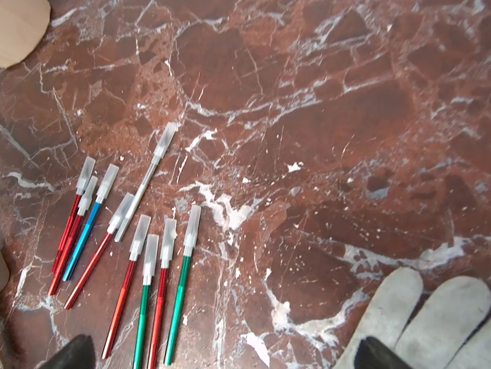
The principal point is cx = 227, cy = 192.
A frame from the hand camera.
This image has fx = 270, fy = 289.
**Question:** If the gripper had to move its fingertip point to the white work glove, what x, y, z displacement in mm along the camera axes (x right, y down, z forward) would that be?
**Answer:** (158, 49, 91)

